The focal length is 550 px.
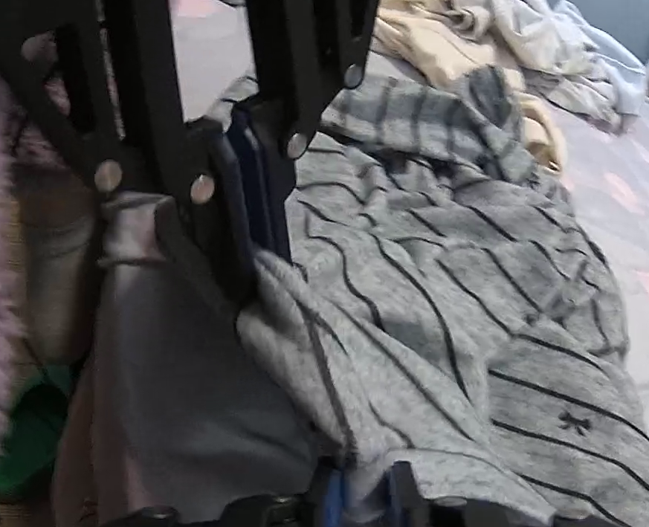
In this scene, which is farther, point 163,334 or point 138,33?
point 163,334

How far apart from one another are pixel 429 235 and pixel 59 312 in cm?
28.1

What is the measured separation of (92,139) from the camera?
13.0 cm

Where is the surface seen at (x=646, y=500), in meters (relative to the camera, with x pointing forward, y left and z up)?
(0.252, -0.183, -0.131)

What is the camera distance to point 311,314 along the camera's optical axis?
0.539 feet

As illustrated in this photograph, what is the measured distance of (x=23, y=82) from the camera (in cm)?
10.5

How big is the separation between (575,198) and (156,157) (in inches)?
20.11

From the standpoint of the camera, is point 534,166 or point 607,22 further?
point 607,22

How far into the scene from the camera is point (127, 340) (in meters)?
0.266

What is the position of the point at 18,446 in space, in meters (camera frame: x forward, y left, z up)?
(0.591, 0.393, -0.216)

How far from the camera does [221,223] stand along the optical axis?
0.565 ft

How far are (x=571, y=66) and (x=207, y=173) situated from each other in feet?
2.280

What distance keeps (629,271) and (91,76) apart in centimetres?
52.0

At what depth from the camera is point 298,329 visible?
16.1cm

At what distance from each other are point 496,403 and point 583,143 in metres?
0.527

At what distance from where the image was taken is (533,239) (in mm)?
321

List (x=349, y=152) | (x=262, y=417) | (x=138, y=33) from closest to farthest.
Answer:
1. (x=138, y=33)
2. (x=262, y=417)
3. (x=349, y=152)

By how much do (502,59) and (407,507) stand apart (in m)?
0.663

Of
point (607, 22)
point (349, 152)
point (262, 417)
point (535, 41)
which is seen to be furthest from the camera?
point (607, 22)

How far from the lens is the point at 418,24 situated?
1.887ft

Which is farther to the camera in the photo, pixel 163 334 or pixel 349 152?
pixel 349 152

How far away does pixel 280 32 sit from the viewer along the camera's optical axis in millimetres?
147

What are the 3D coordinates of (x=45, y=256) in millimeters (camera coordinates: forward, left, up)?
(375, 209, 10)
